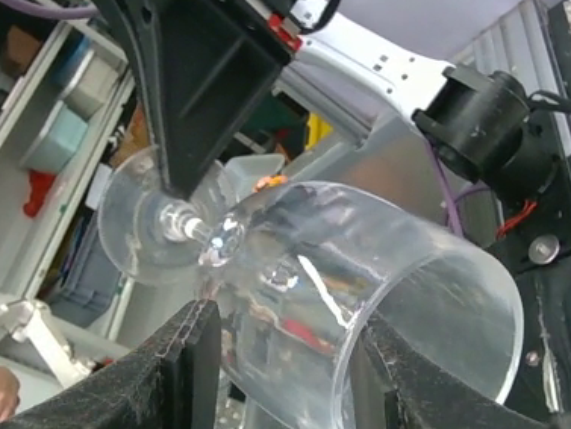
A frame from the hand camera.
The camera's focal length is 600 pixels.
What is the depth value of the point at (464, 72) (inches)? 20.1
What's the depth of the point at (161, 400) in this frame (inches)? 3.5
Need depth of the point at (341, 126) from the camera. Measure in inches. 35.6
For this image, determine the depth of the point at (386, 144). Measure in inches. 33.4
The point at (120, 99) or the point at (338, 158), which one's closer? point at (338, 158)
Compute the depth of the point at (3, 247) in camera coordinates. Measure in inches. 91.1
